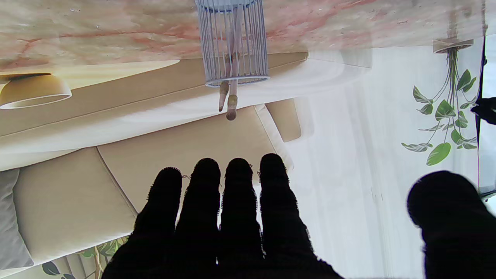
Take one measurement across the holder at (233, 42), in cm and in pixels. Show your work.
Physical size ~ 8.0 cm
Edge pixels: (201, 44), (266, 37)
Apparent size = sqrt((266 - 201)**2 + (44 - 37)**2) = 65 px
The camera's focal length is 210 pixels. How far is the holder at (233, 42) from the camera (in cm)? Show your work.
Distance from the camera = focal length * physical size / apparent size = 210 * 8.0 / 65 = 25.8 cm
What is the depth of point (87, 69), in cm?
46.8
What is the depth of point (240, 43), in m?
0.254
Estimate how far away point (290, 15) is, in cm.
33.7
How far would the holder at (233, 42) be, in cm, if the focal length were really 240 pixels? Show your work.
Distance from the camera = focal length * physical size / apparent size = 240 * 8.0 / 65 = 29.5 cm
